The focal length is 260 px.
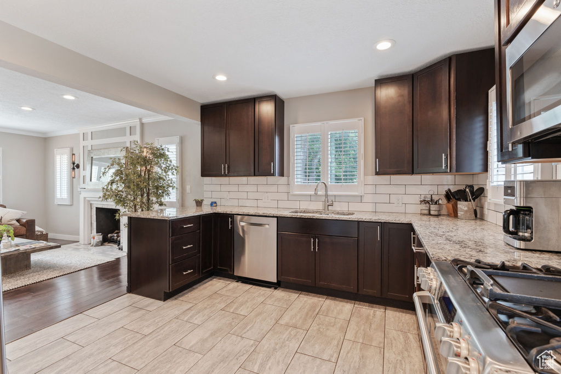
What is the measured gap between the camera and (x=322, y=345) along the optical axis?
6.60 ft

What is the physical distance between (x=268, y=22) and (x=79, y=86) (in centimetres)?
195

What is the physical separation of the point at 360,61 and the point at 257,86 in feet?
4.19

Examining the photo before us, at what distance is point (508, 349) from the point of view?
19.6 inches

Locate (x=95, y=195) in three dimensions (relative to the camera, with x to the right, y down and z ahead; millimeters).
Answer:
(-4024, 179, 5555)

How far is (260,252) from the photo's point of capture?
3.16 metres

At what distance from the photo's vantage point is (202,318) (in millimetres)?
2404

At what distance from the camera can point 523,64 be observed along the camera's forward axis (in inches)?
34.8

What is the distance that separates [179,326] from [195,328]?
6.3 inches

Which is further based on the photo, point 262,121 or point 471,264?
point 262,121

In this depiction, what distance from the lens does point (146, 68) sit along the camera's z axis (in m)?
2.71

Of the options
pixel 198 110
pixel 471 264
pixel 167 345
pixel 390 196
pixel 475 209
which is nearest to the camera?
pixel 471 264

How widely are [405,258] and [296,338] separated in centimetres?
130

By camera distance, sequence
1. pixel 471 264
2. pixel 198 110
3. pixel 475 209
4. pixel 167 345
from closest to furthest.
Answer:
pixel 471 264
pixel 167 345
pixel 475 209
pixel 198 110

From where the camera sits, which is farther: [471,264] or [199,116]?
[199,116]

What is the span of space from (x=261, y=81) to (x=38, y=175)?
669cm

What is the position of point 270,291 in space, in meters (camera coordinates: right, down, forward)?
(-0.12, 1.24, 3.03)

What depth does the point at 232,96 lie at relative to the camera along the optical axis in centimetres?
357

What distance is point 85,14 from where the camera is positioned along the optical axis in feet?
6.12

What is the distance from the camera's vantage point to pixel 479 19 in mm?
1886

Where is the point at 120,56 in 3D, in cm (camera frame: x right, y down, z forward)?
(-154, -126, 246)

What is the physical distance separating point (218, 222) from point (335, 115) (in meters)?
2.11

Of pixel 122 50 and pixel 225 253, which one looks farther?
pixel 225 253
